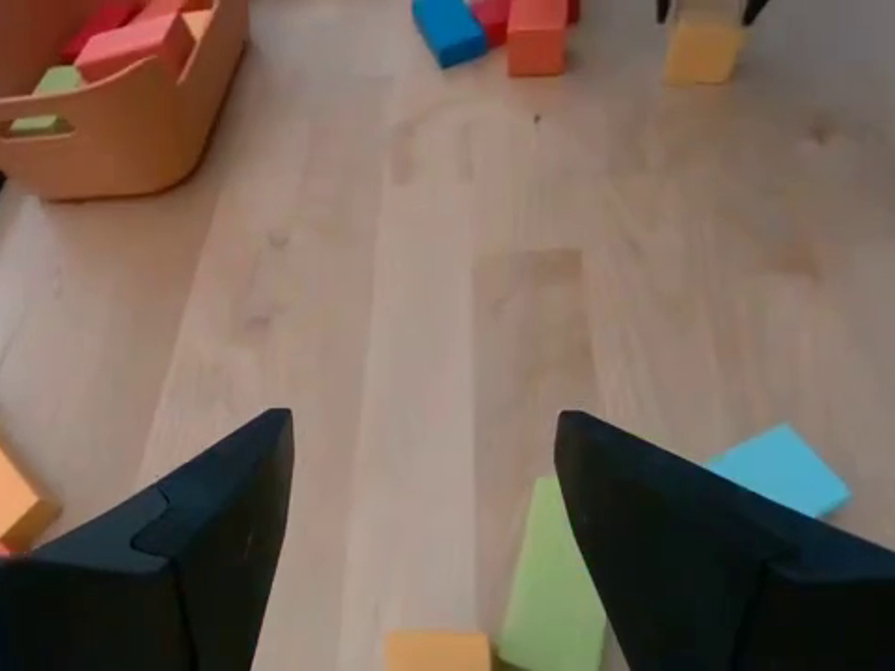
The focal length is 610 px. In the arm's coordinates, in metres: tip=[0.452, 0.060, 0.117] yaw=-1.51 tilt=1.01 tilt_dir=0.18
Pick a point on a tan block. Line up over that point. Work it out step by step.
Tan block: pixel (4, 513)
Where the gripper would land: (469, 605)
Error right in the picture: about -0.178 m
Error up in the picture: about 0.037 m
Picture right, in the arm's axes = (cos(yaw), sin(yaw)) = (cos(-1.51), sin(-1.51)) = (0.061, -0.998)
Picture up, in the arm's axes = (-sin(yaw), cos(yaw)) = (0.998, 0.061)
Move = error right * picture right + error up * picture up = -0.178 * (0.061, -0.998) + 0.037 * (0.998, 0.061) = (0.026, 0.180) m
Target = tip + move = (0.452, 0.060) + (0.026, 0.180) = (0.478, 0.240) m
Distance to move = sqrt(0.026^2 + 0.180^2) = 0.182 m
Already lined up (within 0.02 m)? 0.182 >= 0.02, so no
